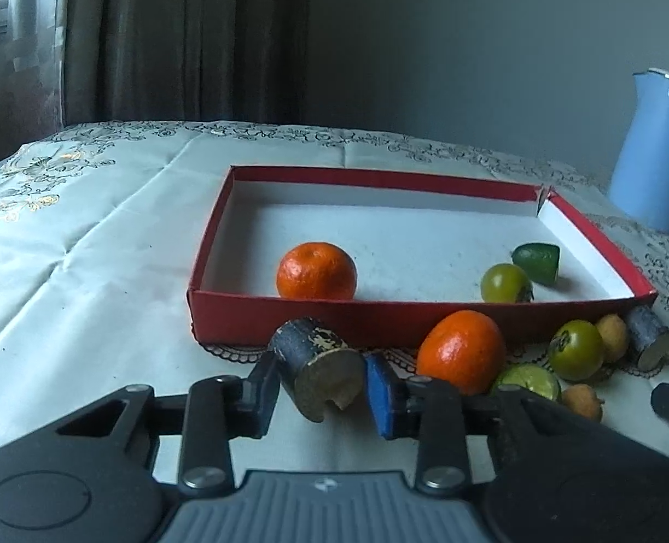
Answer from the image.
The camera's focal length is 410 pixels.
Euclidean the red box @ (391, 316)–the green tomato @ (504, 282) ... 3.3 inches
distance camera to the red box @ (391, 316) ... 7.9 inches
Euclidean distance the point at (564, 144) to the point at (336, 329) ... 44.6 inches
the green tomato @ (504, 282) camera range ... 9.2 inches
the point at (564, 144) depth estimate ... 40.1 inches
